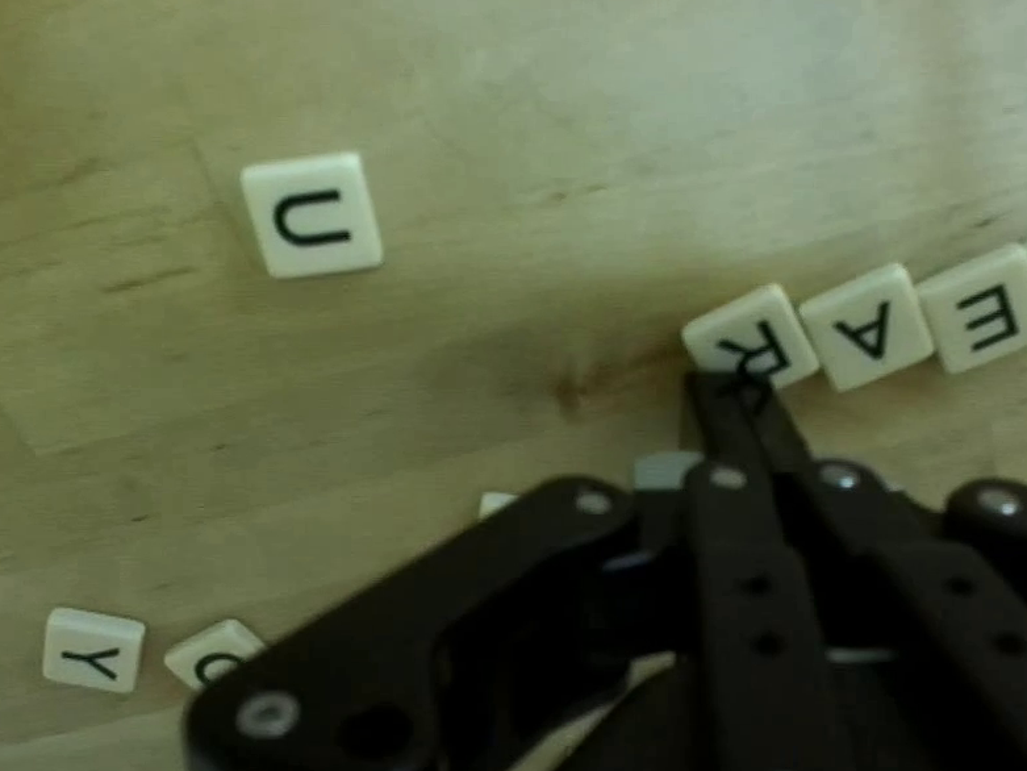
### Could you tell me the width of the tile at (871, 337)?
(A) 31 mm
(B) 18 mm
B

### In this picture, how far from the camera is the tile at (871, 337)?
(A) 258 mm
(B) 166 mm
B

